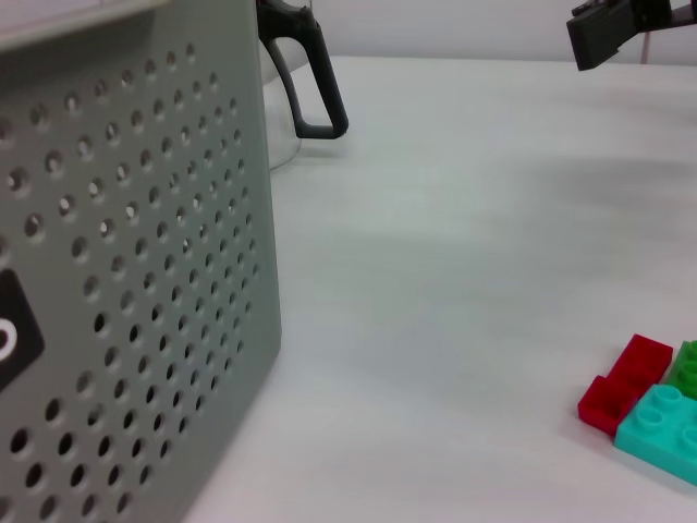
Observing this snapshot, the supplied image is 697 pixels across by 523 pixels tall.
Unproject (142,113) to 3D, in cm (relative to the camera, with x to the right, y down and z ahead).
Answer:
(-5.0, -3.8, 16.8)

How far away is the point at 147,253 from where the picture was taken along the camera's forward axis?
17.6cm

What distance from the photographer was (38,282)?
14.2cm

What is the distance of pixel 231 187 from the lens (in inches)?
8.62

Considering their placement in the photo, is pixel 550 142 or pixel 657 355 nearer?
pixel 657 355

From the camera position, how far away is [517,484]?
228 mm

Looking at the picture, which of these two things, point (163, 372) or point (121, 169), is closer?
point (121, 169)

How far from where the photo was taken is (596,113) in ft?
1.87

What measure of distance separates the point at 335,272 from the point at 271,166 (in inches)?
6.57

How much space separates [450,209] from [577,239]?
0.264 ft

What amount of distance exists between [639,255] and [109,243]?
29.2 cm

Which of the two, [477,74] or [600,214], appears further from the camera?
[477,74]

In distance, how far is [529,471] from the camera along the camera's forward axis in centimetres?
23.3

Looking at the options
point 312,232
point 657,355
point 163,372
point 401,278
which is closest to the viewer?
point 163,372

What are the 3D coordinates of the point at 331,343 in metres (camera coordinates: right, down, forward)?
(-0.005, 0.036, 0.303)

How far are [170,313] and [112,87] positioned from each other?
0.213ft

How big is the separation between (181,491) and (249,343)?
0.06m

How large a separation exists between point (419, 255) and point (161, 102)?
21.9 cm

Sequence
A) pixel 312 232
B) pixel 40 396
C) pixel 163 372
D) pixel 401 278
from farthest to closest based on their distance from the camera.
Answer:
pixel 312 232
pixel 401 278
pixel 163 372
pixel 40 396

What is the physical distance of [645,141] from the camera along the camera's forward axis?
50.7 cm

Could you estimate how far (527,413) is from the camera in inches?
10.13

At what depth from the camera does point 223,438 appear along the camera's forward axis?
9.29 inches

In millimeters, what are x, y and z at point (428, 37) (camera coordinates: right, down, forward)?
(103, -272, 795)
